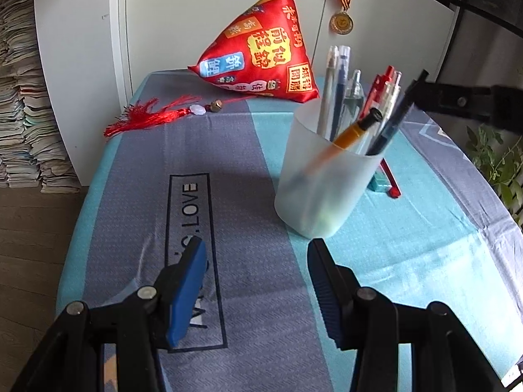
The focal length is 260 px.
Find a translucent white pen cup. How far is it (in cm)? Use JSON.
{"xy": [325, 179], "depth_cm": 16.5}
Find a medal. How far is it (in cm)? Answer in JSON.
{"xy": [341, 23], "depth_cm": 58.2}
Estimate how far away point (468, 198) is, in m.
0.28
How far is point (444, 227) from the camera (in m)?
0.23
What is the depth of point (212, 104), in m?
0.33
